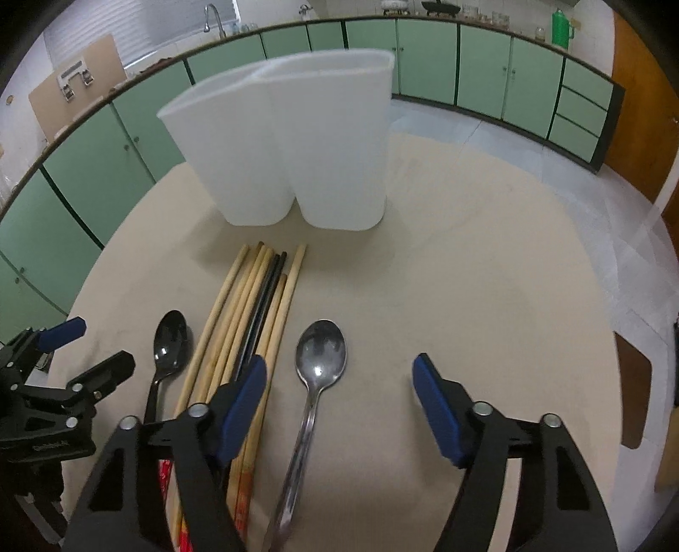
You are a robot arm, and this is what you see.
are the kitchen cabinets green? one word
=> Yes
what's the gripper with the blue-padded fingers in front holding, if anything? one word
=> Nothing
please estimate depth for the point seen at x=169, y=342
Answer in centimeters. Return JSON.
=> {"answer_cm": 14.4}
How far away from the viewer does the point seen at x=320, y=352 sit, in centimeters? Return JSON.
=> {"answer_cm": 14.1}
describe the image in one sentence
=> A gripper reaches over a beige table with spoons, chopsticks and a white two-compartment holder, in a kitchen with green cabinets.
